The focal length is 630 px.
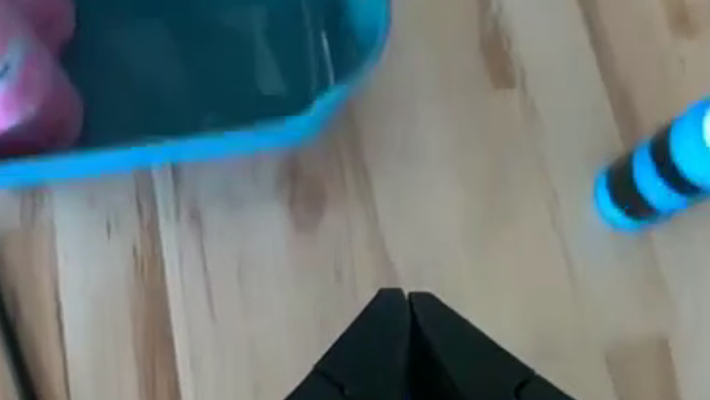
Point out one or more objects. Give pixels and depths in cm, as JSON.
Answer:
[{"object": "tray", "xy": [97, 53], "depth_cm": 29.1}]

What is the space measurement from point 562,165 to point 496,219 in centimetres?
4.3

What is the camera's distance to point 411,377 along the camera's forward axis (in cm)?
8.7

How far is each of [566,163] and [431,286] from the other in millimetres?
90

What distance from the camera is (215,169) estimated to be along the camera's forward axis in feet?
0.93

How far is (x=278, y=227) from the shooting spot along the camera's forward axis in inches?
10.95

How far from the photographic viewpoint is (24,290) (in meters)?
0.26

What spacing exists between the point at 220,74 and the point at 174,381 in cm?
13.9

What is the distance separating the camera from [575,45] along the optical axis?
31.7 cm

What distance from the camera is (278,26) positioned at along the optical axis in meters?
0.30

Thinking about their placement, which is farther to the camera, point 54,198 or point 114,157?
point 54,198

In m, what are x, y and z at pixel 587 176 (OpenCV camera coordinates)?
(0.110, -0.011, 0.297)

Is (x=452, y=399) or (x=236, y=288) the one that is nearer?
(x=452, y=399)

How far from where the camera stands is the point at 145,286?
266mm

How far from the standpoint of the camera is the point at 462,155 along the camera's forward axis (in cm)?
29.5

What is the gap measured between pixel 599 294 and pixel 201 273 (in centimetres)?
17.7

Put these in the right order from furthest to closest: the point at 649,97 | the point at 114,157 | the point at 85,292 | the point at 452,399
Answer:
the point at 649,97
the point at 85,292
the point at 114,157
the point at 452,399

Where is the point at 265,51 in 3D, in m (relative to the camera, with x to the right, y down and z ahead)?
(-0.043, -0.070, 0.298)
